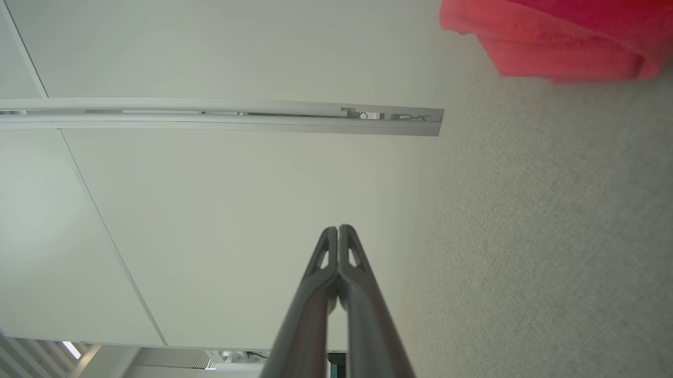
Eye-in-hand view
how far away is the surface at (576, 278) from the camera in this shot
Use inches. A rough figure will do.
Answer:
6
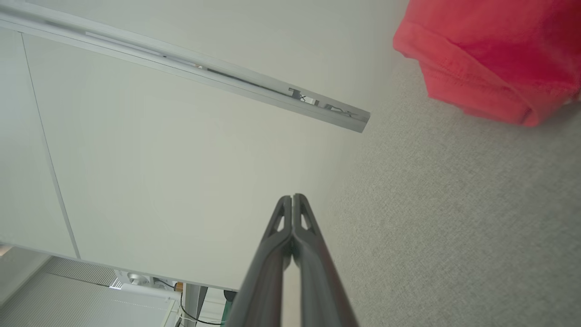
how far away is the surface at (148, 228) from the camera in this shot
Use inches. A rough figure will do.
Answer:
38
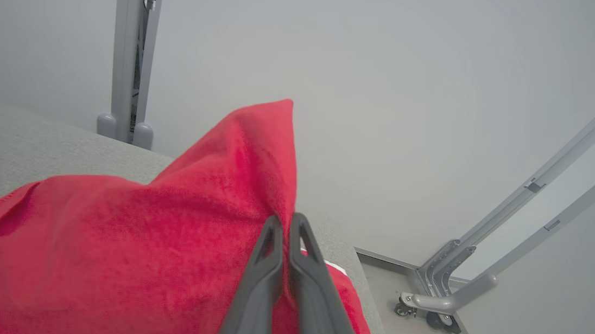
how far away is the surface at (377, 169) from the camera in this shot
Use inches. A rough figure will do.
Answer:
27
